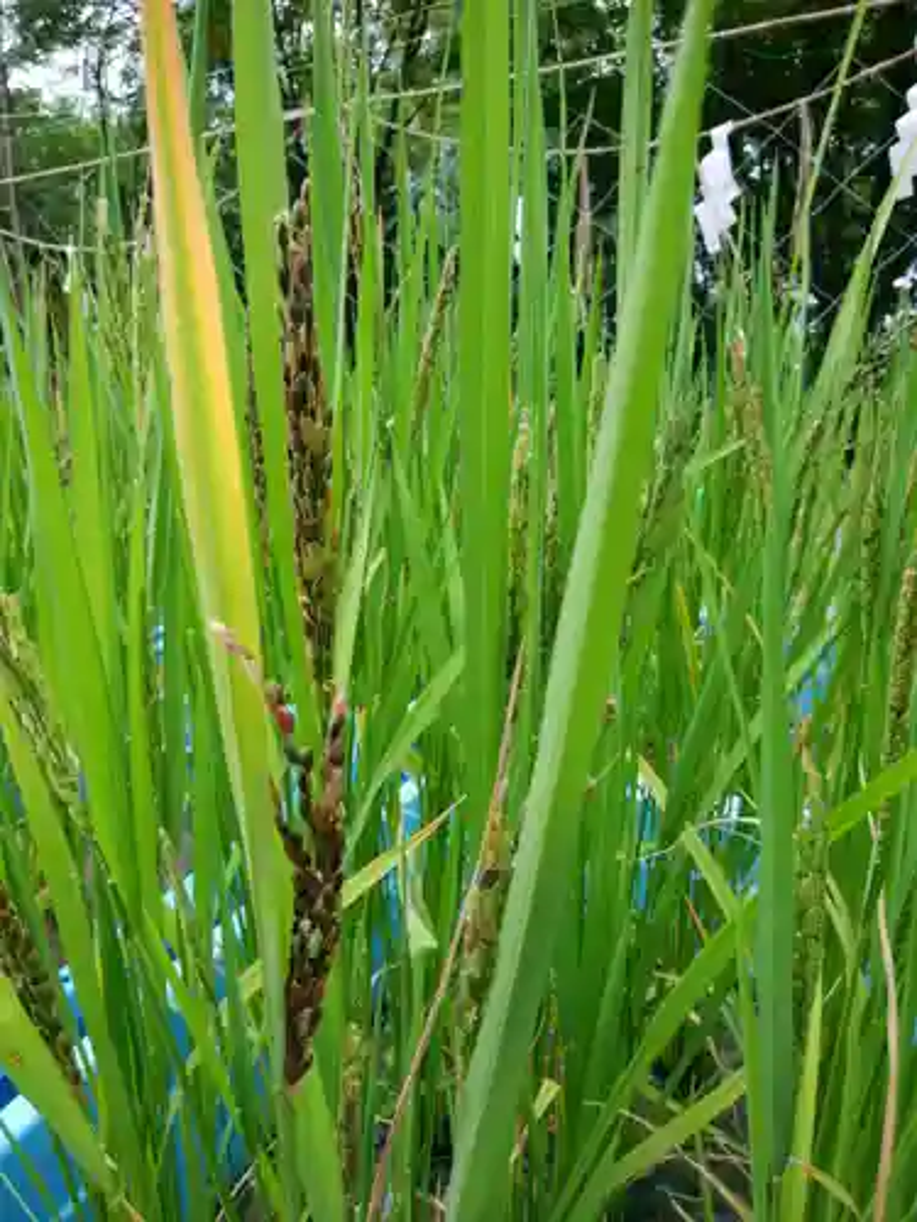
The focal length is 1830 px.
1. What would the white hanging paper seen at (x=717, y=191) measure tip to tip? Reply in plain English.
The estimated length of the white hanging paper seen at (x=717, y=191) is 0.21 meters.
